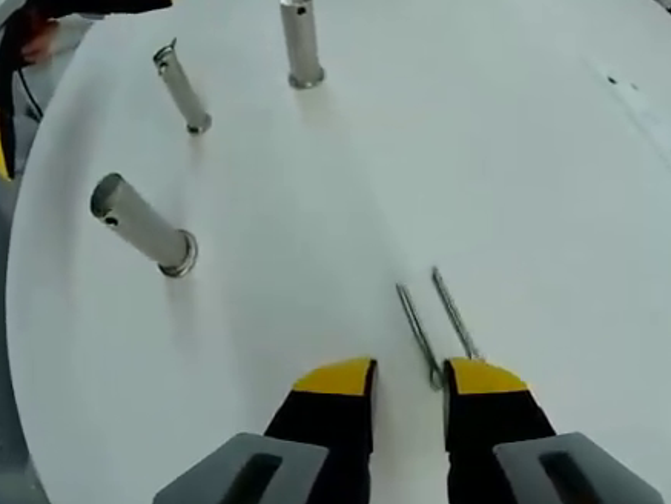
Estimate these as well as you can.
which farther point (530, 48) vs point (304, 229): Point (530, 48).
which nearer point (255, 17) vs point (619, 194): Point (619, 194).
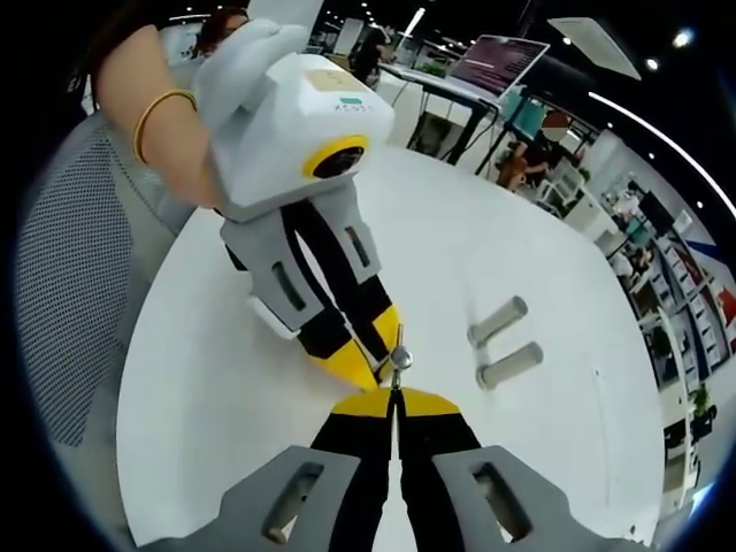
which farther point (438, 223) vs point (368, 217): Point (438, 223).
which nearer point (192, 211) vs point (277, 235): Point (277, 235).
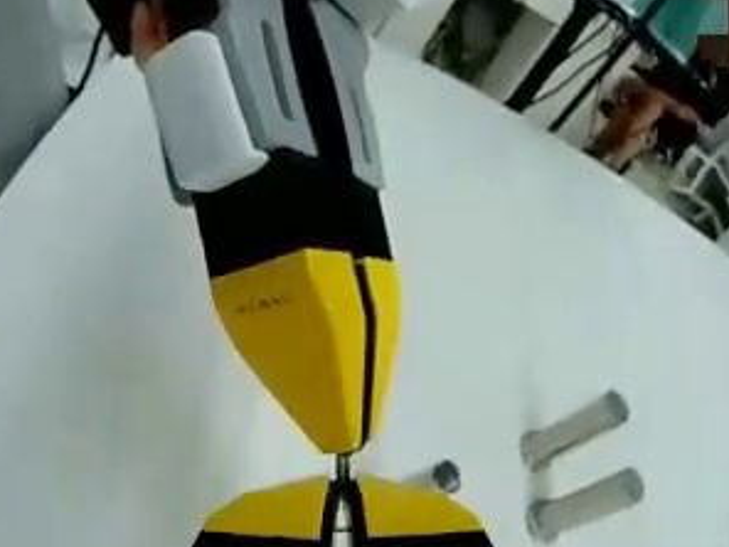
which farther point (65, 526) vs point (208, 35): Point (65, 526).
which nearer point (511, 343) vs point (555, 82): Point (511, 343).
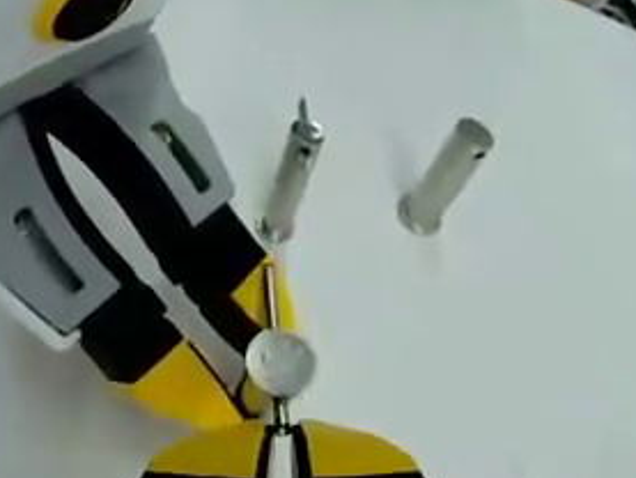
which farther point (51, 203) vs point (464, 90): Point (464, 90).
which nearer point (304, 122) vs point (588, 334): Point (304, 122).
